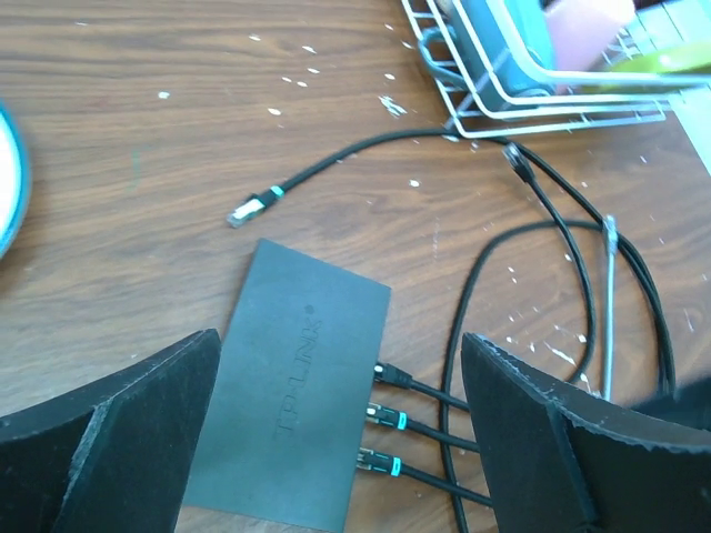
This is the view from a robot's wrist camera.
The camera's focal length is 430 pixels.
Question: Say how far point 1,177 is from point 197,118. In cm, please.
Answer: distance from point 1,177 to point 197,118 is roughly 12.9 centimeters

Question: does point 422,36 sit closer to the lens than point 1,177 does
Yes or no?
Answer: No.

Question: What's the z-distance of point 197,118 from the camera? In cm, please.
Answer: Point 197,118 is at a depth of 32.3 centimeters.

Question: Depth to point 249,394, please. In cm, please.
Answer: Measured from the camera, point 249,394 is 25.1 centimeters away.

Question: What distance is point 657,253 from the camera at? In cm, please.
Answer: Relative to the camera, point 657,253 sits at a depth of 50.8 centimeters.

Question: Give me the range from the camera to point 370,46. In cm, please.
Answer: The distance from the camera to point 370,46 comes out to 42.4 centimeters.

